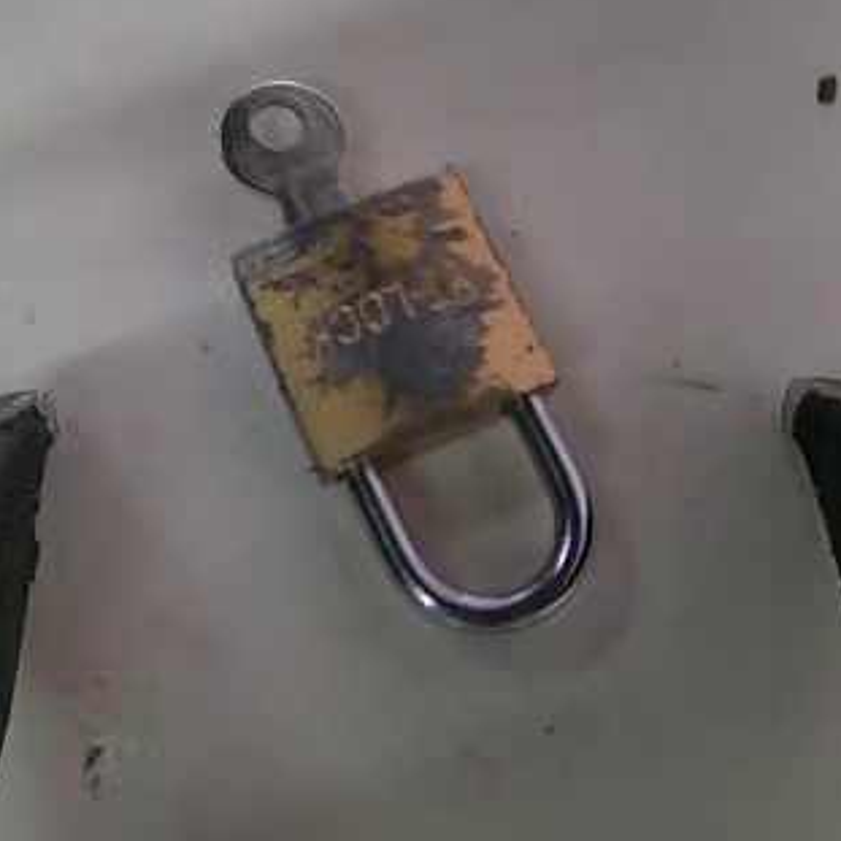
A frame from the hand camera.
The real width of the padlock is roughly 2.4 cm.
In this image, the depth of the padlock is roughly 10.0 cm.
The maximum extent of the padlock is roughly 6.1 cm.
